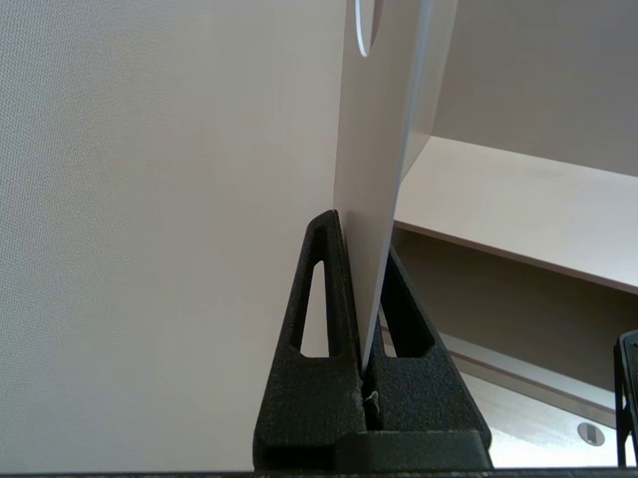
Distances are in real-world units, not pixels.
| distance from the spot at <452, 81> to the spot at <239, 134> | 32.6 inches |
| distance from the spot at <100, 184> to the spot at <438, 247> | 40.9 inches |
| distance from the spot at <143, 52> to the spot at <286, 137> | 8.6 inches |
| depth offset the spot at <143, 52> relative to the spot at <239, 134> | -4.9 inches |
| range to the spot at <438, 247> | 46.8 inches |
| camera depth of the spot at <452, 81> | 41.6 inches |
